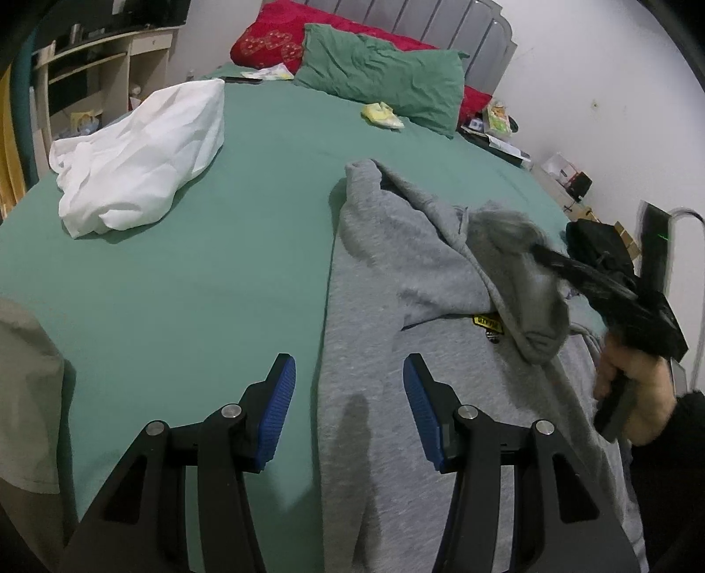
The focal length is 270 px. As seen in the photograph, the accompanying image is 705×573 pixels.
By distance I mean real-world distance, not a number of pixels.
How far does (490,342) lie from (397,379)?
12.1cm

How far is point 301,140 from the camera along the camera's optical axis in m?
0.425

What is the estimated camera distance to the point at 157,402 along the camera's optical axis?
0.136 metres

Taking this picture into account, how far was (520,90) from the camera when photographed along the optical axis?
1209 mm

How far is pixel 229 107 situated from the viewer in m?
0.478

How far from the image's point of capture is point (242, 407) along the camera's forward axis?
0.255 feet

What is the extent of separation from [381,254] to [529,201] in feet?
2.369

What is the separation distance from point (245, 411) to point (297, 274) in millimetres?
171

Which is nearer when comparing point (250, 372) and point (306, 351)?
point (250, 372)

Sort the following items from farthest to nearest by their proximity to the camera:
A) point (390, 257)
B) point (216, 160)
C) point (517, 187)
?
point (517, 187) > point (216, 160) > point (390, 257)

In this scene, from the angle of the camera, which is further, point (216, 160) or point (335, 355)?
point (216, 160)

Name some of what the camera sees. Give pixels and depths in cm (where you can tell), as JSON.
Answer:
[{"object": "green pillow", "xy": [388, 71], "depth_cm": 71.0}, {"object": "small yellow cloth", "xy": [382, 115], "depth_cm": 62.4}, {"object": "bed", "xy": [176, 273], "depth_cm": 19.9}, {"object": "crumpled white garment", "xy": [136, 154], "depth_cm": 18.1}, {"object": "red pillow", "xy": [273, 42]}]

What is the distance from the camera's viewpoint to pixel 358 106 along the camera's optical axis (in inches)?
28.93

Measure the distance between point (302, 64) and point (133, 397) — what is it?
114.0 cm

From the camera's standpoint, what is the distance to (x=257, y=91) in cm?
61.2

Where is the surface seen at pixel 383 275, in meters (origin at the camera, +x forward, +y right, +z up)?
(0.244, 0.032, 0.012)

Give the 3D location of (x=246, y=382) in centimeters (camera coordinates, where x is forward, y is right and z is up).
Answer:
(16.8, -6.9, -6.3)

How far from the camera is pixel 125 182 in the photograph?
0.178m
